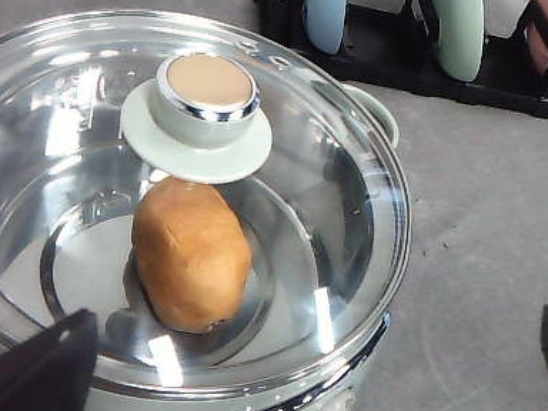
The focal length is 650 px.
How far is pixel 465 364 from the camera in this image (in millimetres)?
469

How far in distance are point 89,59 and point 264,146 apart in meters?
0.135

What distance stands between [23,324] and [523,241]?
1.443ft

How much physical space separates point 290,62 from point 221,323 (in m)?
0.163

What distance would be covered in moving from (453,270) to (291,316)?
181 millimetres

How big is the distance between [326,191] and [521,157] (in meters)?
0.321

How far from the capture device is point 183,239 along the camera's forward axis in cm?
34.9

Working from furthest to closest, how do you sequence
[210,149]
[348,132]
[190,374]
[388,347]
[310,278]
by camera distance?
[388,347] > [310,278] > [348,132] > [210,149] > [190,374]

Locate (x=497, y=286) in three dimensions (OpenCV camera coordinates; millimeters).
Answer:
(183, 67, 525)

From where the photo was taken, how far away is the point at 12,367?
0.104 meters

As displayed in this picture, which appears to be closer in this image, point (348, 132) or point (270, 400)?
point (270, 400)

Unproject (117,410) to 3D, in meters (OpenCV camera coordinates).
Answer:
(-0.060, 0.080, 0.266)

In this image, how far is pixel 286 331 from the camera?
396 millimetres

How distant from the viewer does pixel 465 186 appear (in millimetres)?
595

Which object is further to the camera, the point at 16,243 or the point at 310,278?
the point at 310,278

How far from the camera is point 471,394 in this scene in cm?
45.4

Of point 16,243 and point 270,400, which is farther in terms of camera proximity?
point 16,243

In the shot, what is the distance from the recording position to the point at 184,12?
65.5cm

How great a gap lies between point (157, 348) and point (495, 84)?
0.486 meters

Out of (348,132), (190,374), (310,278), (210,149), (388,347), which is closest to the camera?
(190,374)

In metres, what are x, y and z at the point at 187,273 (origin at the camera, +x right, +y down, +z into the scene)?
(-0.044, 0.035, 0.343)

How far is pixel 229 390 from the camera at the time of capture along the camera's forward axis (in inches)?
10.68

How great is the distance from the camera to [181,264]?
34.4 cm
